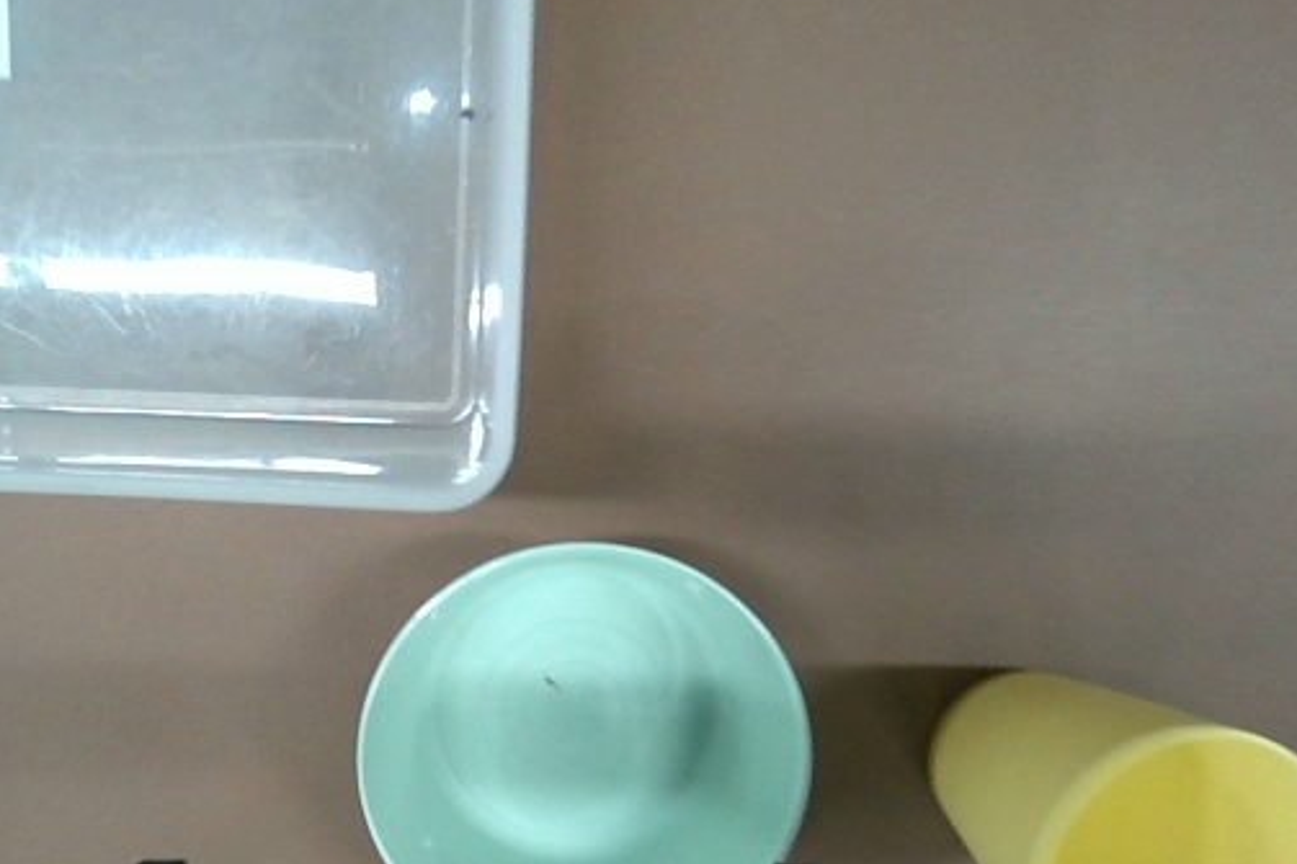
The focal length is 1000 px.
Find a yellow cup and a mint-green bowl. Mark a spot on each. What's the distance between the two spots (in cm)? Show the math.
Yellow cup: pixel (1166, 852), depth: about 27.4 cm
Mint-green bowl: pixel (581, 754), depth: about 30.9 cm
Gap in the image plane: about 16.2 cm
Depth gap = 30.9 - 27.4 = 3.5 cm
Total distance = sqrt(gap in the image plane^2 + depth gap^2) = sqrt(16.2^2 + 3.5^2) = 16.6 cm
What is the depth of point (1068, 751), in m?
0.24
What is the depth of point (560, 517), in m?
0.30
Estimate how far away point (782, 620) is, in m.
0.30
